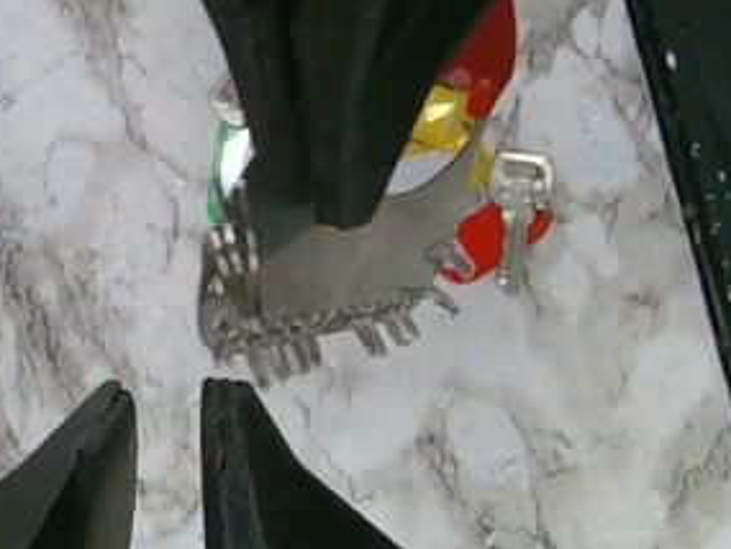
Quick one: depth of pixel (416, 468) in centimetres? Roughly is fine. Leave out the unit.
39
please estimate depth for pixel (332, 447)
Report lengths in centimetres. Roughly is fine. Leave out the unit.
39
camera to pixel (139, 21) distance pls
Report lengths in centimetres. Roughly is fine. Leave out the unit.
40
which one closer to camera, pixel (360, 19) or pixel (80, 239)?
pixel (360, 19)
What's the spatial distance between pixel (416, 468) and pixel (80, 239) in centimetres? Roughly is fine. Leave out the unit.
16
